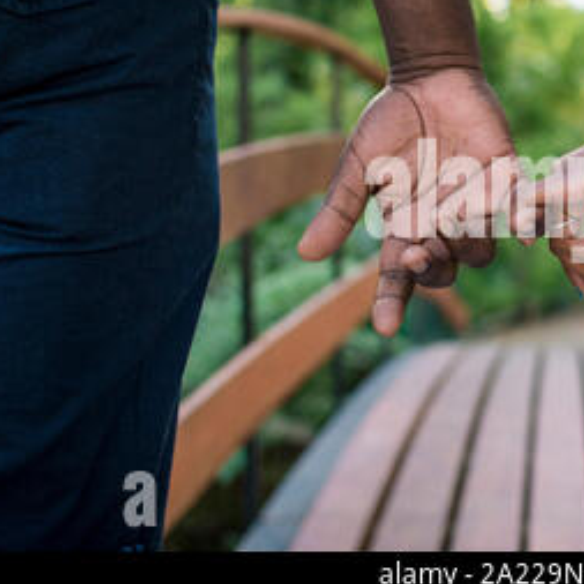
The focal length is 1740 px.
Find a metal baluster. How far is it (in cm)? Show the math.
Location: (248, 268)
Opposite edges: (243, 28), (252, 518)
Apparent size = sqrt((252 - 243)^2 + (518 - 28)^2) = 490 px
Physical size ≈ 92.4 cm
Distance = focal length * physical size / apparent size = 1740 * 92.4 / 490 = 328.1 cm
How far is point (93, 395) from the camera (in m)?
1.894
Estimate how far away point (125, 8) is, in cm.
189.3
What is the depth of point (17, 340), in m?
1.851
